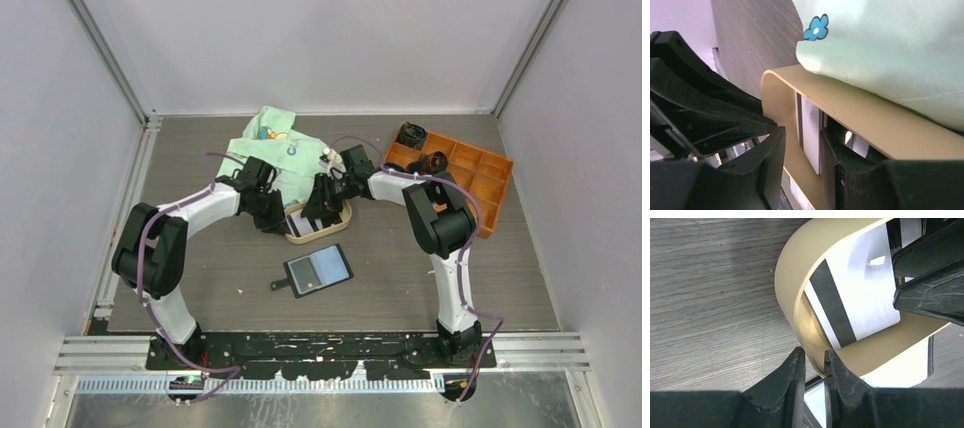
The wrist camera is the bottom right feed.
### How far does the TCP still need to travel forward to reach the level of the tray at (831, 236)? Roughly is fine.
1 centimetre

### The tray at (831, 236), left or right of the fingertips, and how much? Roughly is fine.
Right by 1 centimetre

